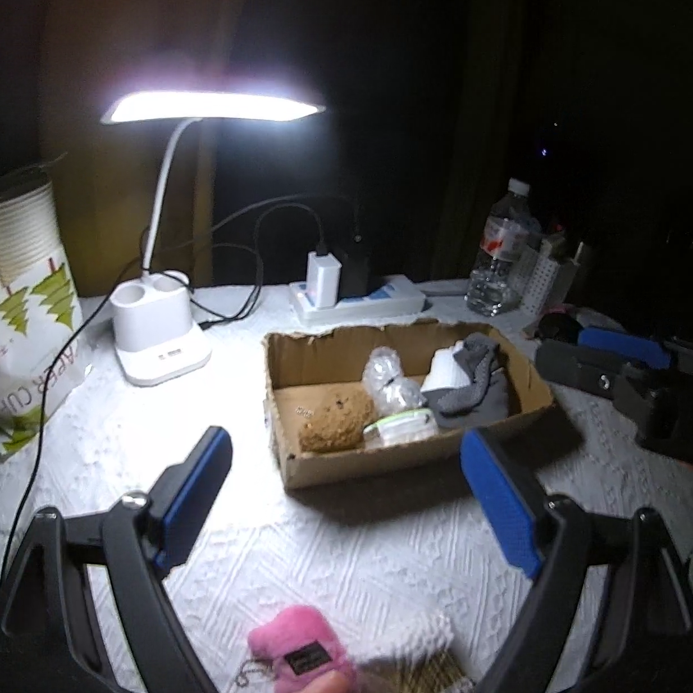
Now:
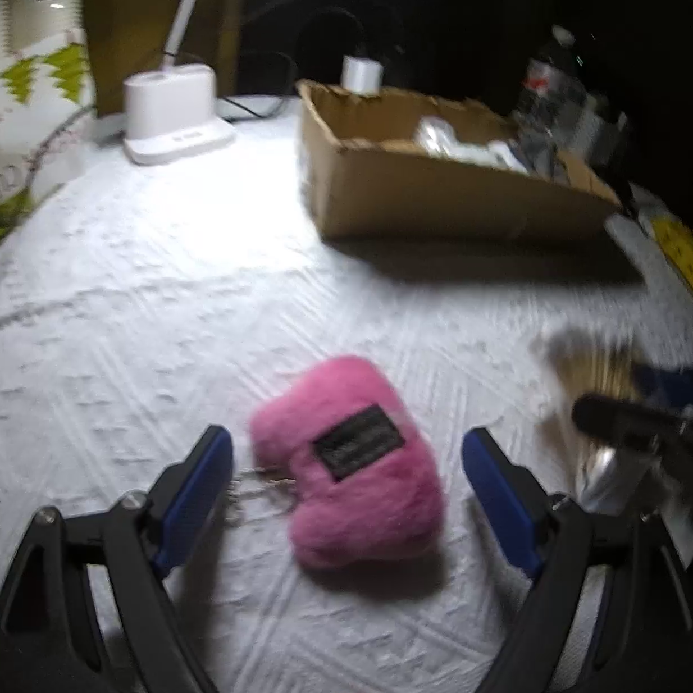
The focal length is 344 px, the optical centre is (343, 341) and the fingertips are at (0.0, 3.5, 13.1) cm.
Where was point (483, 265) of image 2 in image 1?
[415, 495]
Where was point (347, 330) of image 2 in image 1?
[305, 570]
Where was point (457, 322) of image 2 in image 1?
[387, 554]
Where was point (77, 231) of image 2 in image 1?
[93, 462]
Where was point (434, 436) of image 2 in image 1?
[361, 637]
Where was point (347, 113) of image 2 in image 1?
[303, 352]
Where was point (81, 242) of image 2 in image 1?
[100, 477]
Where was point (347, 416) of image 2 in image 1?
[301, 647]
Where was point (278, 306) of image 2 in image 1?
[257, 554]
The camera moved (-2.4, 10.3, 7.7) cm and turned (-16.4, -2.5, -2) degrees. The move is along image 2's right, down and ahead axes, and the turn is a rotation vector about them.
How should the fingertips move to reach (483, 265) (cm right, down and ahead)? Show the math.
Same point in image 1: (415, 495)
Lens distortion: too large to triangulate
Depth by eye ≈ 21.5 cm
Right of the camera ≈ 9.5 cm
Down from the camera ≈ -5.1 cm
From the fingertips = (right, down, depth) − fingertips = (9.5, -5.1, 21.5) − (0.0, 3.5, 13.1) = (9.5, -8.6, 8.4) cm
Between the fingers? no
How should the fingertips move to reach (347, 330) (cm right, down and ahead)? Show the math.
Same point in image 1: (305, 570)
Lens distortion: too large to triangulate
Depth by eye ≈ 16.4 cm
Right of the camera = (x − centre x) × depth ÷ focal length = (347 − 343) × 16.4 ÷ 344 = 0.2 cm
Down from the camera = (y − centre y) × depth ÷ focal length = (330 − 341) × 16.4 ÷ 344 = -0.5 cm
From the fingertips = (right, down, depth) − fingertips = (0.2, -0.5, 16.4) − (0.0, 3.5, 13.1) = (0.2, -4.0, 3.3) cm
Between the fingers? no
